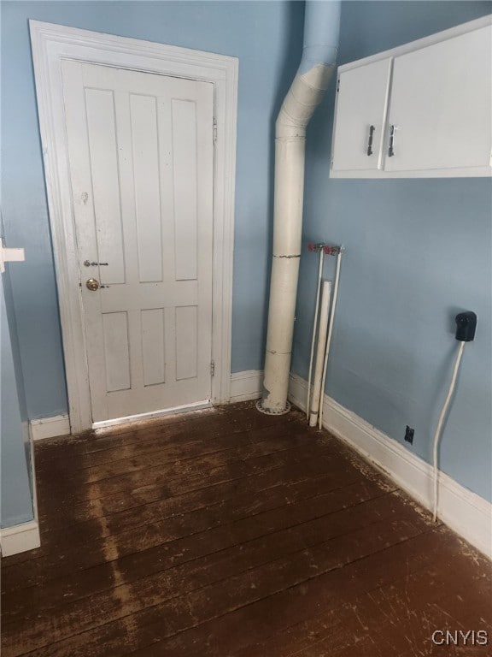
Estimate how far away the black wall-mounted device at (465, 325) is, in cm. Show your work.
Edge pixels: (465, 311), (465, 343)
Physical span: about 13.0 cm
Span in pixels = 343 - 311 = 32 px
Focal length: about 430 px
Depth = focal length * physical span / span in pixels = 430 * 13.0 / 32 = 174.7 cm
